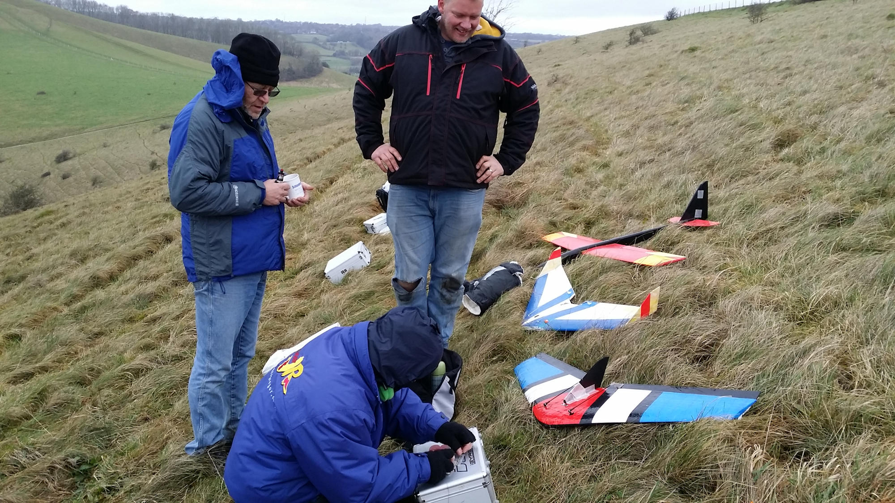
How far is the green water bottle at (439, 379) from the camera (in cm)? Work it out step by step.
Edges: (444, 362), (432, 391)
Physical size: about 17.0 cm
Size in pixels = sqrt((444 - 432)^2 + (391 - 362)^2) = 31 px
Focal length: about 490 px
Depth = focal length * physical size / size in pixels = 490 * 17.0 / 31 = 268.7 cm
